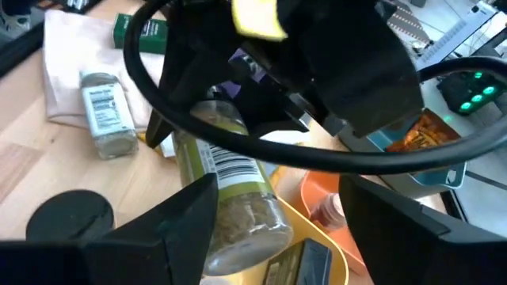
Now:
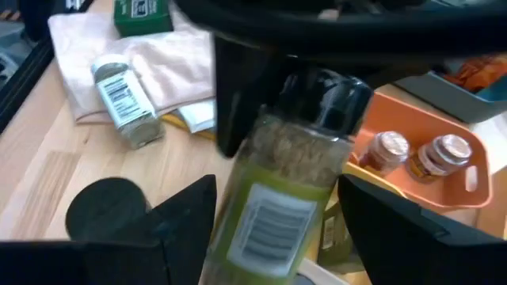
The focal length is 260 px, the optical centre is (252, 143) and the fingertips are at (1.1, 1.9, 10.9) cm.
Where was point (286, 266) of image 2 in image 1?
out of view
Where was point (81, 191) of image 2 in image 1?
[49, 199]
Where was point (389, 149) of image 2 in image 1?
[337, 209]
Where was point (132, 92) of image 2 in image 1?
[117, 106]
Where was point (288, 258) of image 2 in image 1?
out of view
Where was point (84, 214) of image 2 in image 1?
[47, 225]
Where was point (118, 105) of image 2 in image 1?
[99, 115]
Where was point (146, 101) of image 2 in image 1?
[127, 117]
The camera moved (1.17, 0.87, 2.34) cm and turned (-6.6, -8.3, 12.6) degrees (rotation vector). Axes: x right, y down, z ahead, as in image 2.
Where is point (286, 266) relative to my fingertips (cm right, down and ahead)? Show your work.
Match in image 1: out of view, so can't triangulate
Estimated depth ≈ 9.0 cm
Right of the camera = (x − centre x) × depth ÷ focal length = (286 − 252) × 9.0 ÷ 260 = 1.2 cm
Down from the camera = (y − centre y) × depth ÷ focal length = (266 − 143) × 9.0 ÷ 260 = 4.3 cm
From the fingertips = (right, down, depth) − fingertips = (1.2, 4.3, 9.0) − (1.1, 1.9, 10.9) = (0.1, 2.4, -1.9) cm
Would closing now pinch that exact spot? maybe
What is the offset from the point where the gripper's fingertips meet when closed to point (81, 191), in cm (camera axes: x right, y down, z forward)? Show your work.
Match in image 1: (49, 199)
Lens distortion: small
Corrected for the turn = (49, 199) rotated by (6.6, 8.3, -12.6) degrees = (119, 199)
Shift in x = 119 − 81 = 38 px
Pixels from centre = 119 − 252 = -133 px
Depth = (focal length × move right − pixels from centre × move ahead) ÷ shift = (260 × 1.17 − (-133) × 2.34) ÷ 38 = (304.2 − (-311.22)) ÷ 38 = 615.42 ÷ 38 = 16.2 cm
Right of the camera ≈ -10.8 cm
Down from the camera ≈ 3.1 cm
From the fingertips = (right, down, depth) − fingertips = (-10.8, 3.1, 16.2) − (1.1, 1.9, 10.9) = (-11.9, 1.2, 5.3) cm
Would closing now pinch that exact spot? no
